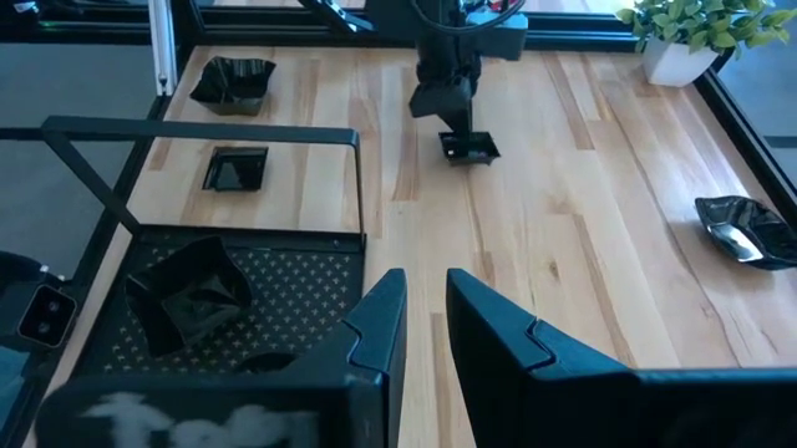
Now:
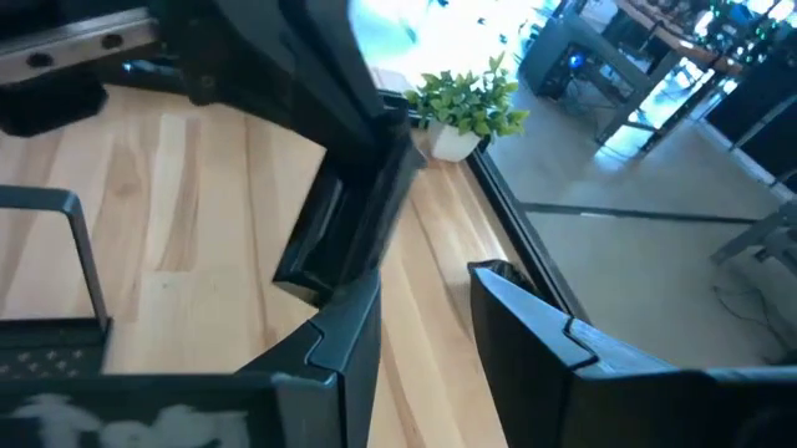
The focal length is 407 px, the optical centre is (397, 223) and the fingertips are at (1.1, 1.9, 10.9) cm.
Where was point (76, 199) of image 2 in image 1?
[357, 135]
